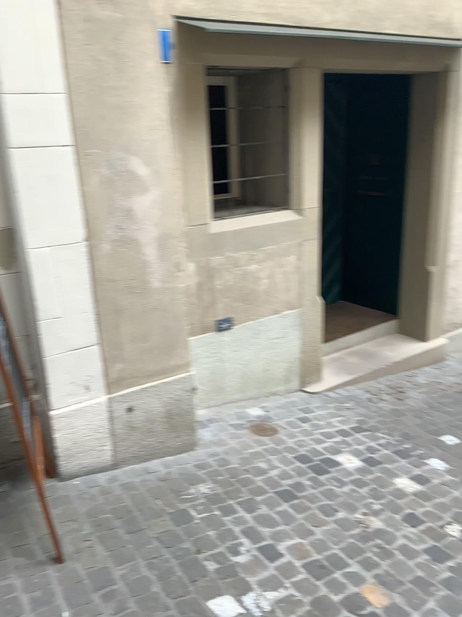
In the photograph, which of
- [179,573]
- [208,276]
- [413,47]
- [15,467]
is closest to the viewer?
[179,573]

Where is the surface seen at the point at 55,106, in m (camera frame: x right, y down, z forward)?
(-0.70, -0.81, 2.25)

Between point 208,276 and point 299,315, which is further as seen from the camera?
point 299,315

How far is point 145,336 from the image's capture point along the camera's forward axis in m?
2.69

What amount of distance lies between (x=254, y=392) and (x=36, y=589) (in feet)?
6.44

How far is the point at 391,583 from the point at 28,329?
188 cm

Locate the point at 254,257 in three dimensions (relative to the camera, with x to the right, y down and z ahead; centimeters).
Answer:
(14, -31, 345)

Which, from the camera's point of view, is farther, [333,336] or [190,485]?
[333,336]

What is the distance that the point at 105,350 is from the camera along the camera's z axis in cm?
260

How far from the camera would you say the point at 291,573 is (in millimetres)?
2180

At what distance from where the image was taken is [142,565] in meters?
2.14

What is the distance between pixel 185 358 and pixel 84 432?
1.94 ft

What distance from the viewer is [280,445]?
315cm

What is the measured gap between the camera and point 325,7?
330 cm

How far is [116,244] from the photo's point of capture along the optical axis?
252 centimetres

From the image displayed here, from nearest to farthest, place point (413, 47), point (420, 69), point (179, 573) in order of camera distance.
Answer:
point (179, 573)
point (413, 47)
point (420, 69)

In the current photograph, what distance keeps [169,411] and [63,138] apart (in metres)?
1.38

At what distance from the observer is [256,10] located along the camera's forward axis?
10.0 feet

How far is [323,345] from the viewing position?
4457 millimetres

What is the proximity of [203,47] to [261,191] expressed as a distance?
1.11 m

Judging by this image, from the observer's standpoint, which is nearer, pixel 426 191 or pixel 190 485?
pixel 190 485

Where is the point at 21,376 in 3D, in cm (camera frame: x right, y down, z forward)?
(-75, 24, 201)

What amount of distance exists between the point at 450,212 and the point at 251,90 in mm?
1871
